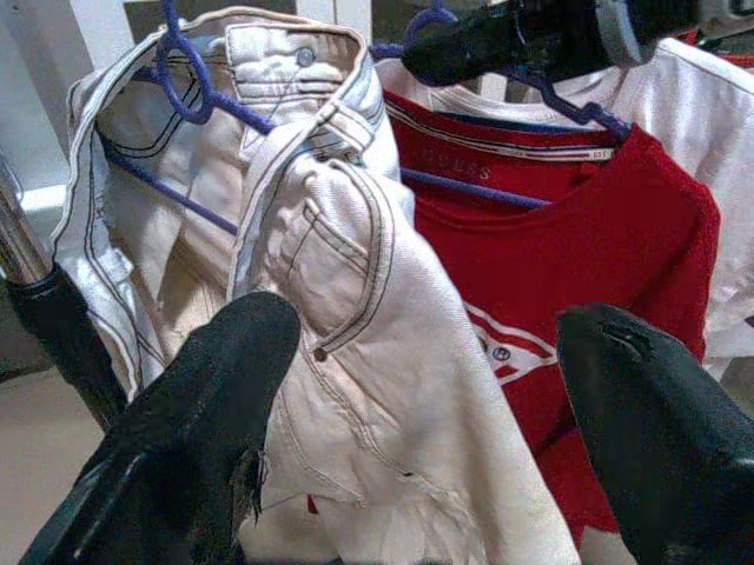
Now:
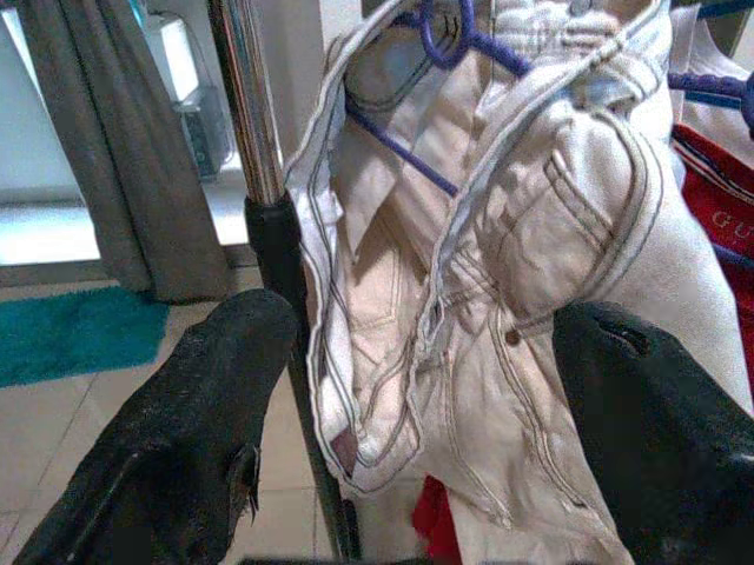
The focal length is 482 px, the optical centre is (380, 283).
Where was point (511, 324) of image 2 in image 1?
[316, 343]
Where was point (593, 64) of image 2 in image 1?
[319, 123]
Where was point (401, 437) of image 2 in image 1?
hidden
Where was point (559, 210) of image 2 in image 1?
[323, 247]
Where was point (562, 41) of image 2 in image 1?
[297, 89]
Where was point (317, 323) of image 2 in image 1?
[132, 386]
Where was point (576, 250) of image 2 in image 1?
[346, 277]
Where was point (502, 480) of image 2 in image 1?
[348, 473]
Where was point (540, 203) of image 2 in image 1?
[307, 242]
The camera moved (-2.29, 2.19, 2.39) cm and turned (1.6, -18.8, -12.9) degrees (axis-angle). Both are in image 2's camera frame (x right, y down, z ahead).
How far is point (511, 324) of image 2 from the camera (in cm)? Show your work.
Same point in image 1: (316, 343)
Lens distortion: small
Without the rotation = (316, 343) rotated by (-1.6, 18.8, 12.9) degrees = (461, 359)
Shift in x = 461 - 511 = -50 px
Pixels from centre = 461 - 380 = 81 px
Depth = (focal length * move right - pixels from centre * move ahead) / shift = (482 * (-2.29) - 81 * 2.39) / (-50) = (-1103.78 - 193.59) / (-50) = -1297.37 / (-50) = 25.9 cm
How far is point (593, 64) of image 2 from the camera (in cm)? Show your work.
Same point in image 1: (319, 123)
Lens distortion: small
Without the rotation = (319, 123) rotated by (-1.6, 18.8, 12.9) degrees = (514, 142)
Shift in x = 514 - 593 = -79 px
Pixels from centre = 514 - 380 = 134 px
Depth = (focal length * move right - pixels from centre * move ahead) / shift = (482 * (-2.29) - 134 * 2.39) / (-79) = (-1103.78 - 320.26) / (-79) = -1424.04 / (-79) = 18.0 cm
